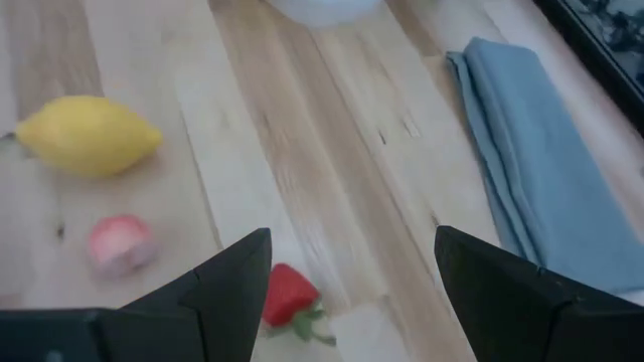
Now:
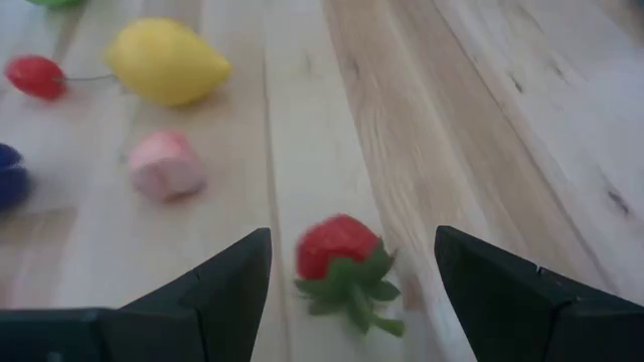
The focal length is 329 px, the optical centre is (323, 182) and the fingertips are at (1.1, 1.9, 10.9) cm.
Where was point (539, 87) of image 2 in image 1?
[396, 141]
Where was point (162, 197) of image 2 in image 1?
[123, 272]
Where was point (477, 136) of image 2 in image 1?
[359, 182]
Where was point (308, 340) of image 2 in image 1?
[270, 355]
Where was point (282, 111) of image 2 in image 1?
[210, 168]
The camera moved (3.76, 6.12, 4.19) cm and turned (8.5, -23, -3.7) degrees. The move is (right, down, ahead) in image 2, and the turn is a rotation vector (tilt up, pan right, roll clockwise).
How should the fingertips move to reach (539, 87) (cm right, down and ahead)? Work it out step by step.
Match in image 1: (396, 141)
Lens distortion: small
With the camera's turn undone = (396, 141) rotated by (-8.5, 23, 3.7) degrees = (558, 198)
Parallax in y = 198 − 87 = 111 px
Pixels from centre = 198 − 182 = 16 px
Depth = (focal length × move down − pixels from centre × move ahead) ÷ parallax = (329 × 6.12 − 16 × 4.19) ÷ 111 = (2013.48 − 67.04) ÷ 111 = 1946.44 ÷ 111 = 17.5 cm
Right of the camera ≈ 11.7 cm
Down from the camera ≈ -5.1 cm
Offset = (right, down, depth) − fingertips = (11.7, -5.1, 17.5) − (1.1, 1.9, 10.9) = (10.6, -7.0, 6.6) cm
Between the fingers? no
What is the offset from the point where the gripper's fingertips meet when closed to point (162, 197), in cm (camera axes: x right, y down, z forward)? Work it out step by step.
Match in image 1: (123, 272)
Lens distortion: small
With the camera's turn undone = (123, 272) rotated by (-8.5, 23, 3.7) degrees = (264, 302)
Parallax in y = 302 − 197 = 105 px
Pixels from centre = 302 − 182 = 120 px
Depth = (focal length × move down − pixels from centre × move ahead) ÷ parallax = (329 × 6.12 − 120 × 4.19) ÷ 105 = (2013.48 − 502.8) ÷ 105 = 1510.68 ÷ 105 = 14.4 cm
Right of the camera = (x − centre x) × depth ÷ focal length = (162 − 323) × 14.4 ÷ 329 = -7.0 cm
Down from the camera = (y − centre y) × depth ÷ focal length = (197 − 182) × 14.4 ÷ 329 = 0.7 cm
Offset = (right, down, depth) − fingertips = (-7.0, 0.7, 14.4) − (1.1, 1.9, 10.9) = (-8.1, -1.2, 3.5) cm
Between the fingers? no
